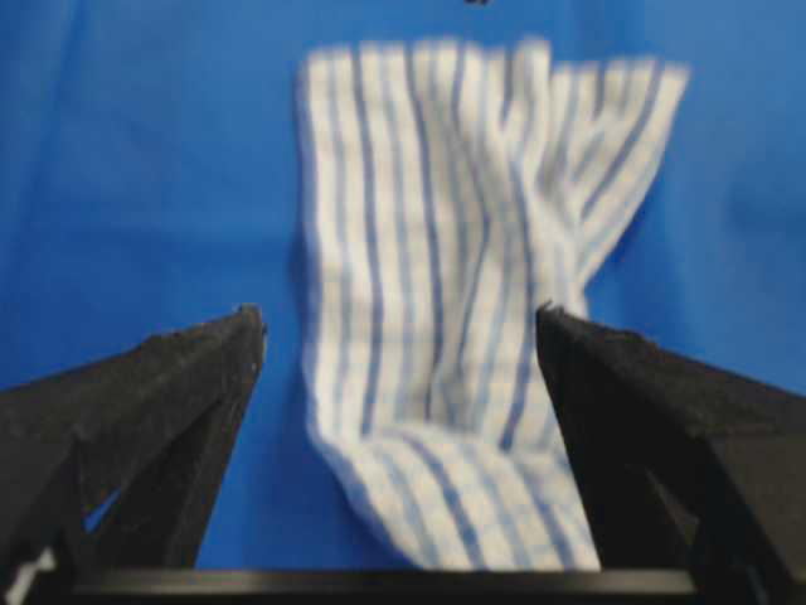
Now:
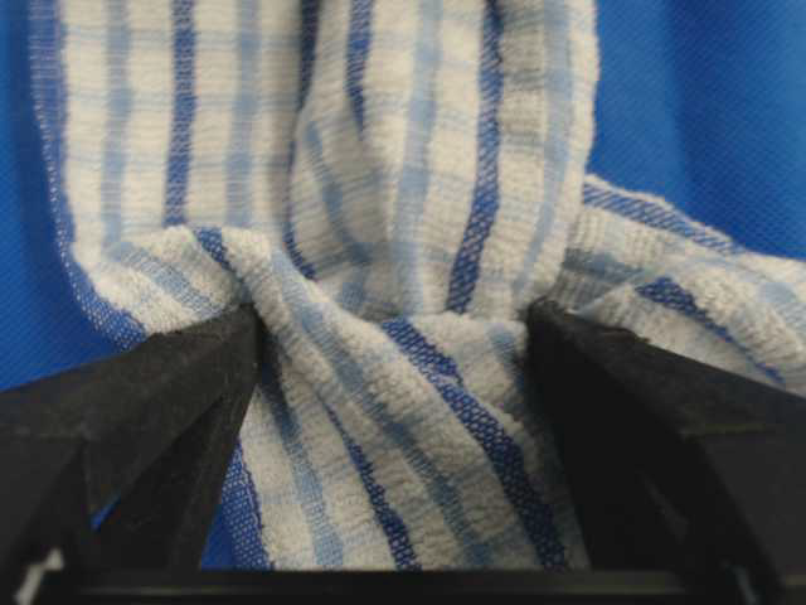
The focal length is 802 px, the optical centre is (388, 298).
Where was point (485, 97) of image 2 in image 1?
[514, 410]
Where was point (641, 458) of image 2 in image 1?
on the gripper
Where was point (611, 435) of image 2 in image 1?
on the gripper
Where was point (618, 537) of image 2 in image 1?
on the gripper
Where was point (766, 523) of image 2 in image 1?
on the gripper
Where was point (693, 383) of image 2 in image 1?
on the gripper
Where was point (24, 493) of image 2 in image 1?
on the gripper
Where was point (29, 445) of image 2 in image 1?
on the gripper
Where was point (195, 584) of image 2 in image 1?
on the gripper
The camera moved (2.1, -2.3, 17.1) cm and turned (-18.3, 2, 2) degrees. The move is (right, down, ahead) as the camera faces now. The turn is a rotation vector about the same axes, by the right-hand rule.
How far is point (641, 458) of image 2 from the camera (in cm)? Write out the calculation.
Match in image 1: it moves with the camera, so can't triangulate
Depth ≈ 10.7 cm
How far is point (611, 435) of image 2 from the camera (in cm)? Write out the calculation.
Match in image 1: it moves with the camera, so can't triangulate
Depth ≈ 12.1 cm
